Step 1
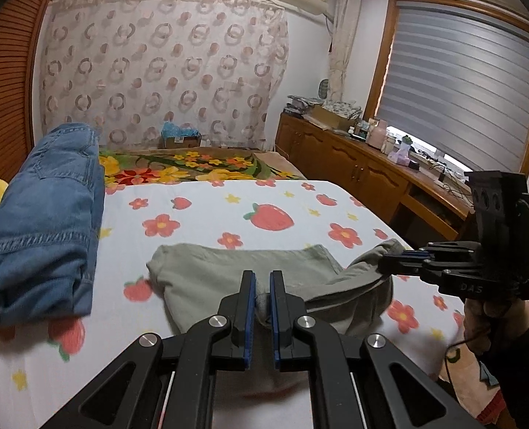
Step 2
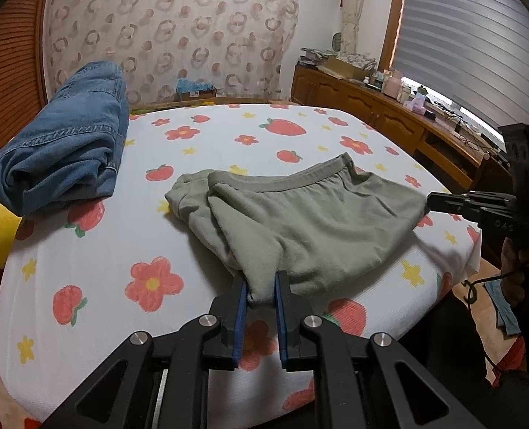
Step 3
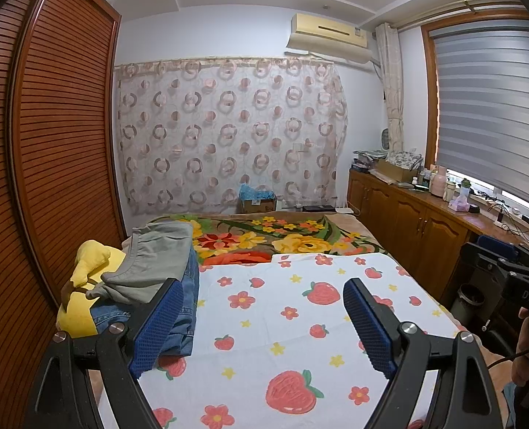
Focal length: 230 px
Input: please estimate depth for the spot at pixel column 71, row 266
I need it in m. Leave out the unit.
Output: 0.63
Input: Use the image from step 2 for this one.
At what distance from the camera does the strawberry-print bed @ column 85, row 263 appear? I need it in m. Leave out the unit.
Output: 0.14
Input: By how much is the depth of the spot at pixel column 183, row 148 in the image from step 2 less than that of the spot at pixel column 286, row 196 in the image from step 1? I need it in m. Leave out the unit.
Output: 0.16
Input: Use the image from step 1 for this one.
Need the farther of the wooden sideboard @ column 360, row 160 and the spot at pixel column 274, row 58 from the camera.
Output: spot at pixel column 274, row 58
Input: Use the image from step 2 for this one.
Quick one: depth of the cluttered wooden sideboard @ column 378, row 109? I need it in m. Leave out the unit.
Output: 1.29
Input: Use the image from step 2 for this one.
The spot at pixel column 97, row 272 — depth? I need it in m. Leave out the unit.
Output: 0.14
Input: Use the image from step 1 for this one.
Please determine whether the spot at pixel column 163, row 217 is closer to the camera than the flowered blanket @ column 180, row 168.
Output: yes
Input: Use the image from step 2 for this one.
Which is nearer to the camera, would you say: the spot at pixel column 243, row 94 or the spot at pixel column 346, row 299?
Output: spot at pixel column 346, row 299
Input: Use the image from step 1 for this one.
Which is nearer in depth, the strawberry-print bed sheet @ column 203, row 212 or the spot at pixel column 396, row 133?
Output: strawberry-print bed sheet @ column 203, row 212
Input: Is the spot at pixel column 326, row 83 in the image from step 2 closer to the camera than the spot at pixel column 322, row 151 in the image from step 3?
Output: yes
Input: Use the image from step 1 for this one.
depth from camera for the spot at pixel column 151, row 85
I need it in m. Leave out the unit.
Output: 1.46
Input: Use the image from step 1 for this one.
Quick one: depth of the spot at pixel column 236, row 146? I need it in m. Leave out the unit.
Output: 2.07
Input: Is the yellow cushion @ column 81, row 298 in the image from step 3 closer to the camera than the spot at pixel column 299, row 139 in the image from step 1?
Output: yes
